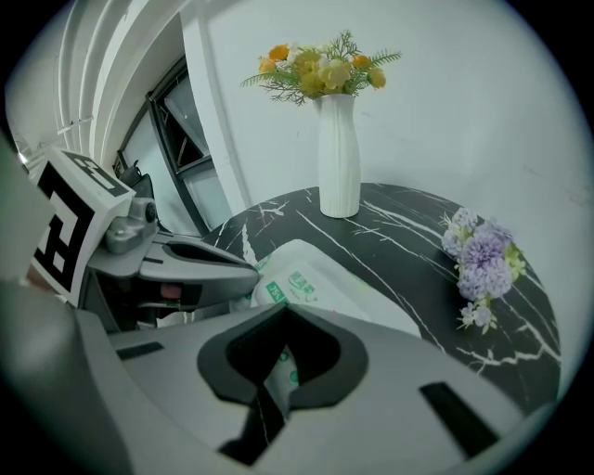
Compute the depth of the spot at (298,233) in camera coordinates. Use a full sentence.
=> Looking through the camera, the spot at (298,233) is about 28.2cm away.
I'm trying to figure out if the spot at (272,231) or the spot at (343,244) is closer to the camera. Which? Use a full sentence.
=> Comparing the spot at (272,231) and the spot at (343,244), the smaller distance from the camera belongs to the spot at (343,244).
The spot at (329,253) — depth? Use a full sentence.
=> Relative to the camera, the spot at (329,253) sits at a depth of 22.2cm.
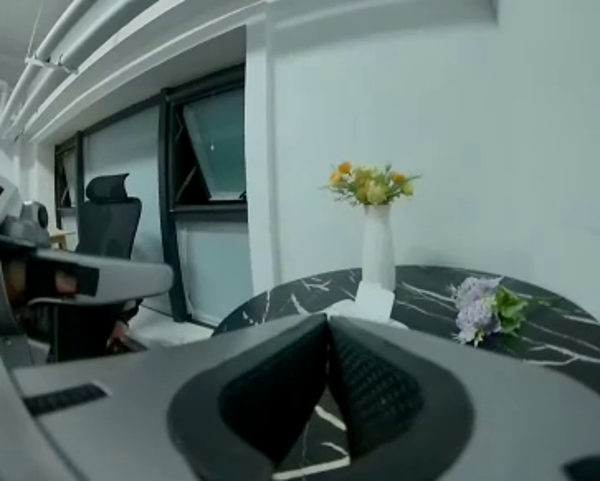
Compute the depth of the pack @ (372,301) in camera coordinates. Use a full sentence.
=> Looking through the camera, the pack @ (372,301) is about 44.0cm away.
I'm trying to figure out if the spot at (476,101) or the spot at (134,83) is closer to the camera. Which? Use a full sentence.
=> Comparing the spot at (476,101) and the spot at (134,83), the smaller distance from the camera belongs to the spot at (476,101).
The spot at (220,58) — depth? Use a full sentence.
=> Relative to the camera, the spot at (220,58) sits at a depth of 117.0cm.
